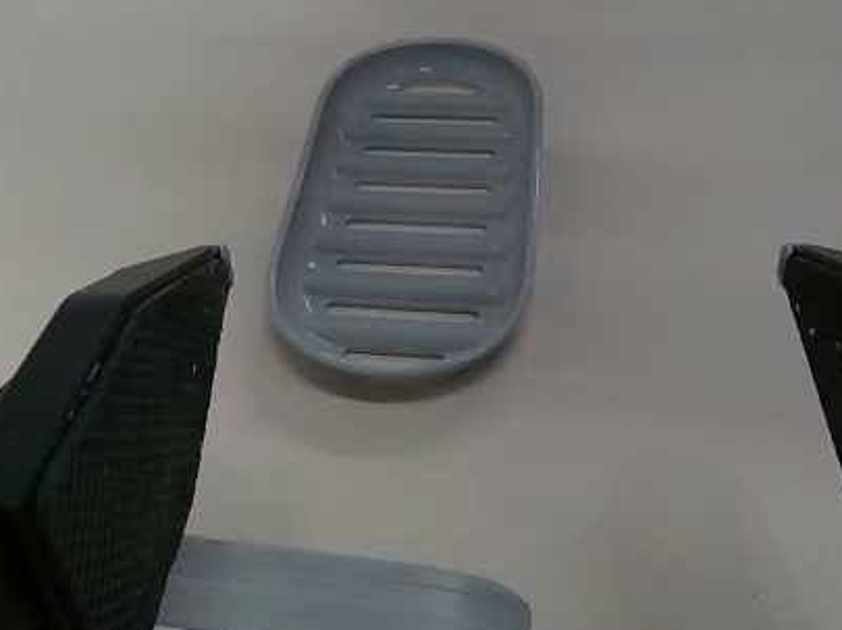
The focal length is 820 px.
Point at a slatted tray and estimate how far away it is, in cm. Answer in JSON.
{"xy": [402, 265], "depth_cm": 18.2}
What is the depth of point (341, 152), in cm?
20.6
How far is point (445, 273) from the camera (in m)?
0.18
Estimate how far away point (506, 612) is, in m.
0.11
